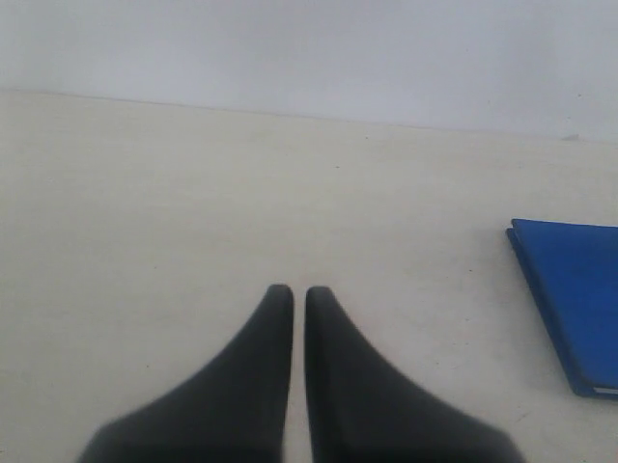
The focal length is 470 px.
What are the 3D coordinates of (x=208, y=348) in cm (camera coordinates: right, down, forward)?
(-6.8, 9.5, 32.8)

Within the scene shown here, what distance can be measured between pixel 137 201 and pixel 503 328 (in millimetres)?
348

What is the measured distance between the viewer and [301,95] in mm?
652

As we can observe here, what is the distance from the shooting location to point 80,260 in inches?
15.38

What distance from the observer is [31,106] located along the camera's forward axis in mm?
631

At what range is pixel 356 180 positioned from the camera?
539mm

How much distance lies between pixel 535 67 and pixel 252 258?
46.5 centimetres

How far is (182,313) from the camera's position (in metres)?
0.352

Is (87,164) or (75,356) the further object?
(87,164)

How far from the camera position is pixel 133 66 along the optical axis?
0.631m

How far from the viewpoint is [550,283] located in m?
0.400

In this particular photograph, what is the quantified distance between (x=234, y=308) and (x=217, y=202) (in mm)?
149

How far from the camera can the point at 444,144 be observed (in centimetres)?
64.4

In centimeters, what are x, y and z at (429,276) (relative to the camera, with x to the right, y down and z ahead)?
(10.5, 5.7, 41.1)

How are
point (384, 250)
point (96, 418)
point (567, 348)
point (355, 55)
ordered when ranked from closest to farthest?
point (96, 418) → point (567, 348) → point (384, 250) → point (355, 55)

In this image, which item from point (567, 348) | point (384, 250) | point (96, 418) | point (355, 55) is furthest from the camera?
point (355, 55)

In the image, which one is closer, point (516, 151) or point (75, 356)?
point (75, 356)

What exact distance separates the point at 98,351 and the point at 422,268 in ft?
0.865

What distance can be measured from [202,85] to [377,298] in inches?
16.07

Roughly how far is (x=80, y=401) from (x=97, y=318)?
6.7cm

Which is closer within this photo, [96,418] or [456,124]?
[96,418]

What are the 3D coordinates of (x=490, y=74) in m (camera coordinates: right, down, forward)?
(0.241, -0.179, 0.632)

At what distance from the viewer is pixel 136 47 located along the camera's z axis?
0.615 meters
